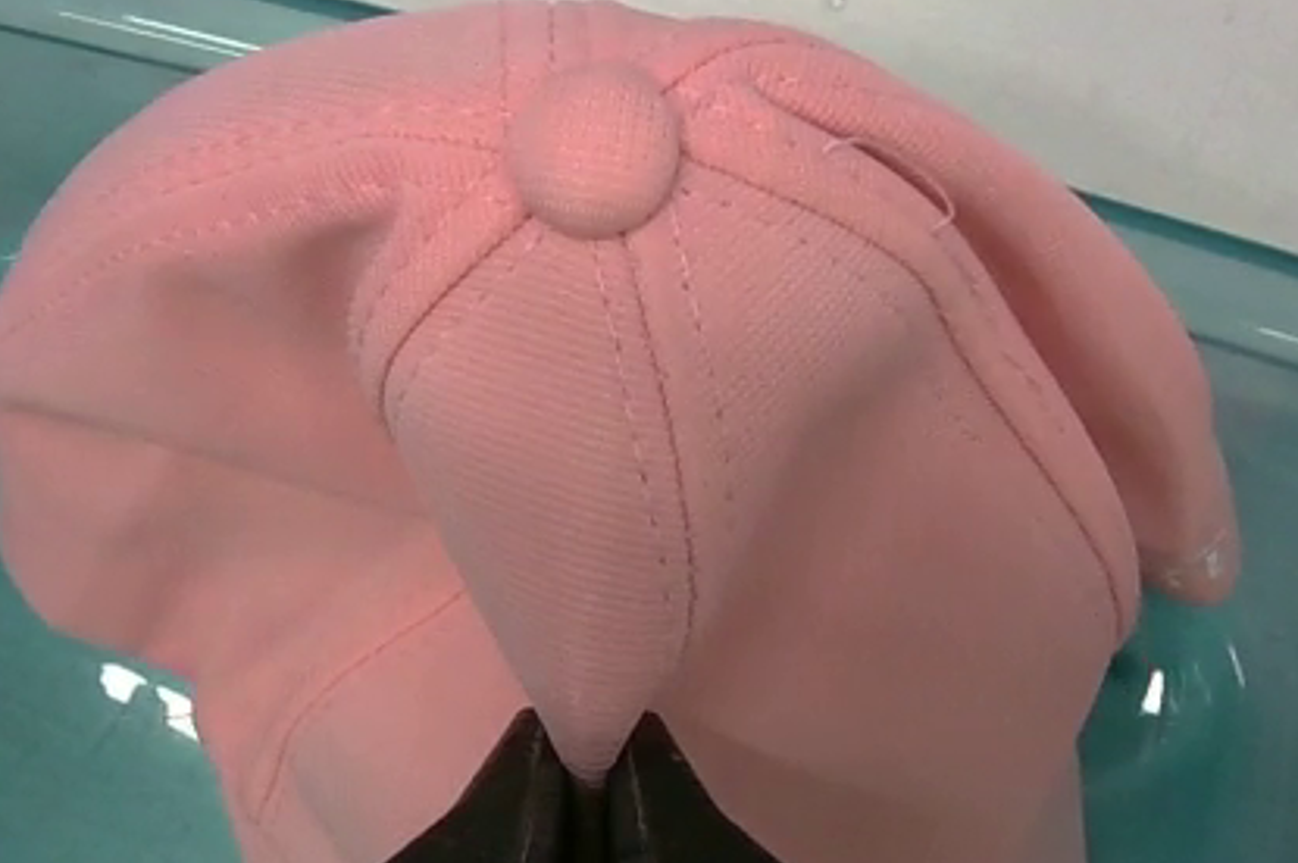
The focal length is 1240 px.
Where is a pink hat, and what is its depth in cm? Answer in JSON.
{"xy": [602, 367], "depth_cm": 11.4}
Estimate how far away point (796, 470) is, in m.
0.126
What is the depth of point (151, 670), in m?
0.250
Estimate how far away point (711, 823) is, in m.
0.102
